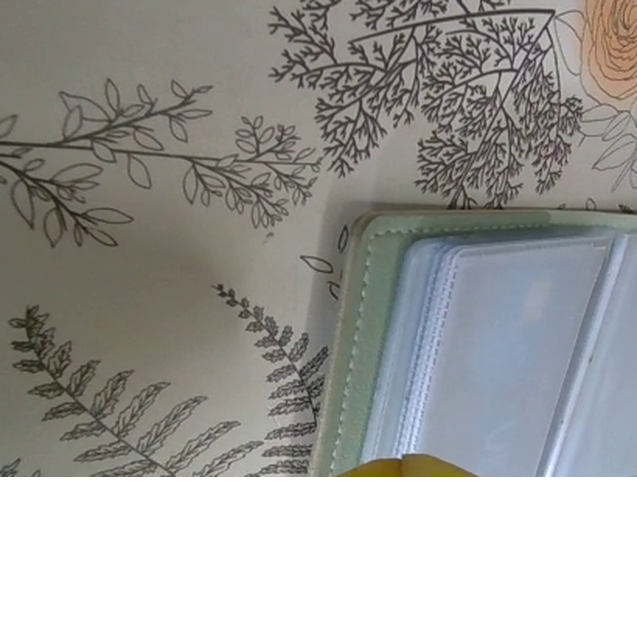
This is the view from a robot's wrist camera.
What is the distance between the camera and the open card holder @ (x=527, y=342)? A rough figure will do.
137 mm.
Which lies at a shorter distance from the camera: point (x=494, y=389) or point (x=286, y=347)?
Point (x=286, y=347).
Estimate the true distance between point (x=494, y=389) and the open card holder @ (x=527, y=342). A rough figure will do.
13 mm.
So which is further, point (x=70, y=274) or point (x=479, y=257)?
Point (x=479, y=257).
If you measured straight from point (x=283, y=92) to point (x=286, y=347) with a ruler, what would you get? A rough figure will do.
47 mm.
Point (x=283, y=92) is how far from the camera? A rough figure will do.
99 mm.
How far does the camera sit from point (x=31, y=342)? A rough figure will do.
93 mm.
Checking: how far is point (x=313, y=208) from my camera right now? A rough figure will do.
109 mm.
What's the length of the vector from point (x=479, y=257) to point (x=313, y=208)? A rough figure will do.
34 mm.
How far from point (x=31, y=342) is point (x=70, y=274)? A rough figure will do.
12 mm.
